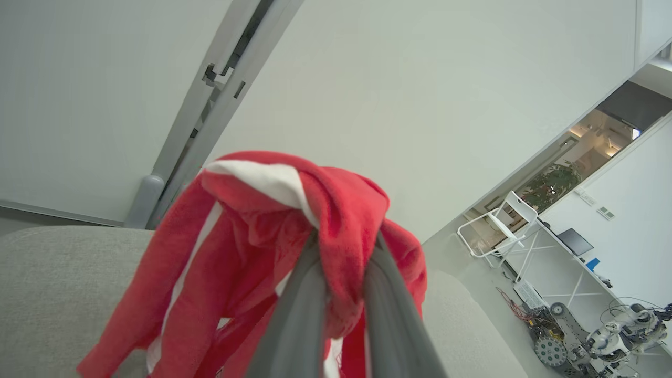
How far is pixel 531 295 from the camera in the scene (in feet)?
9.369

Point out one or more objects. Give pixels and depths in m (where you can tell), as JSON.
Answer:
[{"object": "jersey", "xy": [252, 235]}, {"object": "seat", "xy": [53, 273], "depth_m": 0.218}]

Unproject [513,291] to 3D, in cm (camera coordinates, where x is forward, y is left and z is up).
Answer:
(300.6, -211.1, -121.2)

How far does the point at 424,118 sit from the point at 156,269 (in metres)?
0.641

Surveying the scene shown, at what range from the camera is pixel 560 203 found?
10.620 ft

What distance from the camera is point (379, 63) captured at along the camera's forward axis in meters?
0.509

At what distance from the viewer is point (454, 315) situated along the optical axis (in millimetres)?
622

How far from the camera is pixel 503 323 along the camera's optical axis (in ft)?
7.279

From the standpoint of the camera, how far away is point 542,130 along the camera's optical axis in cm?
83.8

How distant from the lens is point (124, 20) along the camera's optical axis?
1.132 ft

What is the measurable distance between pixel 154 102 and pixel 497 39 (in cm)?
69.3

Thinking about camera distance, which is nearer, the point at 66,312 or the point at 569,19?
the point at 66,312

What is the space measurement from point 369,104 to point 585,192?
3.923m

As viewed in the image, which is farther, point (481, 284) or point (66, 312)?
point (481, 284)

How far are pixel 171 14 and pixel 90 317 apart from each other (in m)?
0.394

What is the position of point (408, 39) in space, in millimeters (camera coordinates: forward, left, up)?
(489, -140, 287)

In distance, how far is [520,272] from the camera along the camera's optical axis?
3.232m
